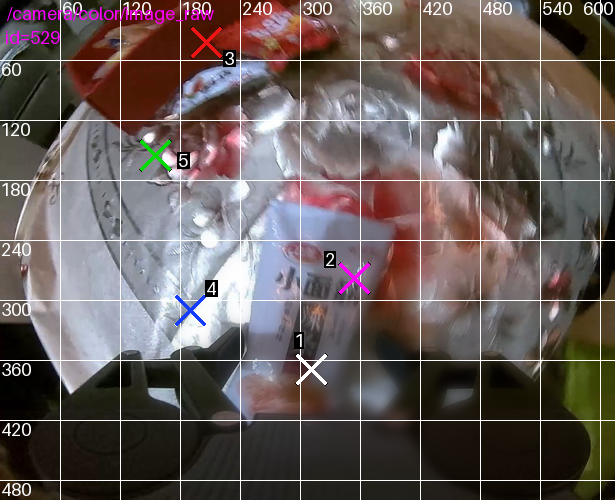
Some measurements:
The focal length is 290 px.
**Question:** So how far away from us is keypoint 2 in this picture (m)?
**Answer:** 0.136 m

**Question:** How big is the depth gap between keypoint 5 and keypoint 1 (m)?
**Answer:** 0.060 m

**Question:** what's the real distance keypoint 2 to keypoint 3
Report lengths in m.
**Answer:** 0.236 m

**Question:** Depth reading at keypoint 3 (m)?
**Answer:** 0.182 m

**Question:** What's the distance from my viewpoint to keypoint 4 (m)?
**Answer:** 0.171 m

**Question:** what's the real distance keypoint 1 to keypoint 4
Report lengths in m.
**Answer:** 0.089 m

